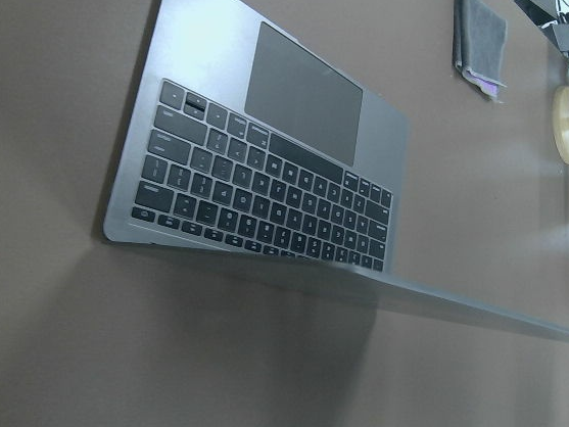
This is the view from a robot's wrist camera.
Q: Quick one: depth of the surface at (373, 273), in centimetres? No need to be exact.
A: Approx. 18 centimetres
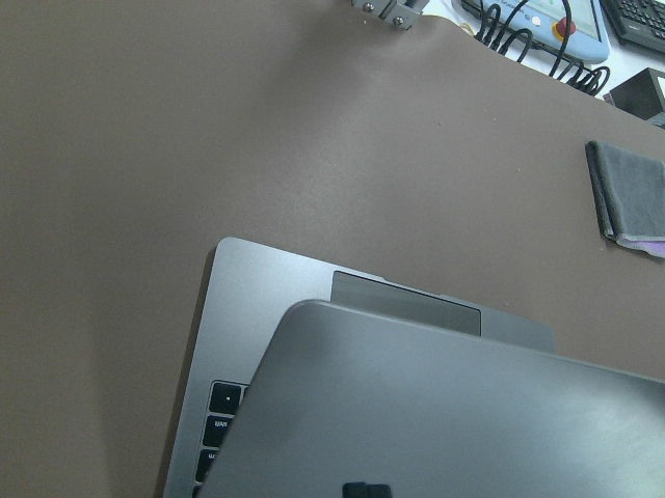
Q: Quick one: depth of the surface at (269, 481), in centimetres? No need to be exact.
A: Approx. 18 centimetres
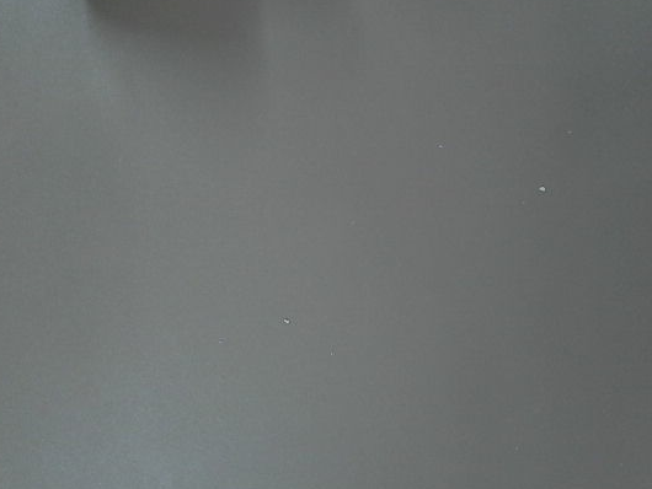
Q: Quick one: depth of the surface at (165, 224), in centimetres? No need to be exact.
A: Approx. 38 centimetres
